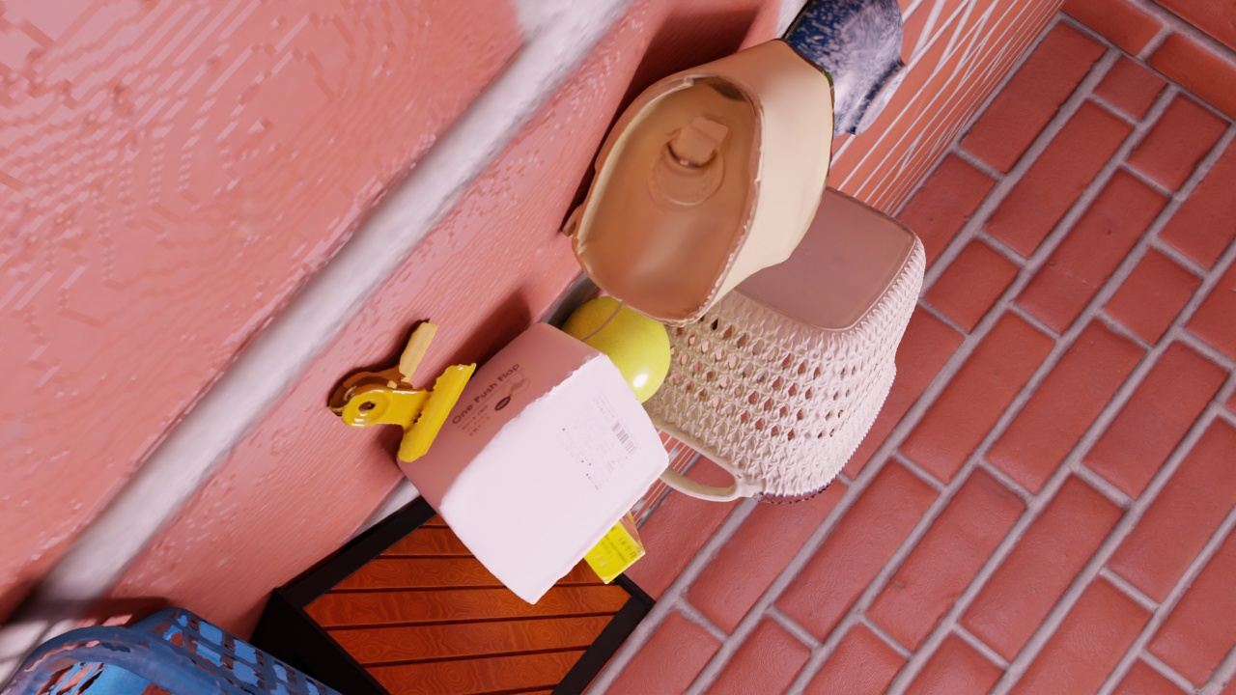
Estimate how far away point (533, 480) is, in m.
0.41
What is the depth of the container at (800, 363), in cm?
63.4
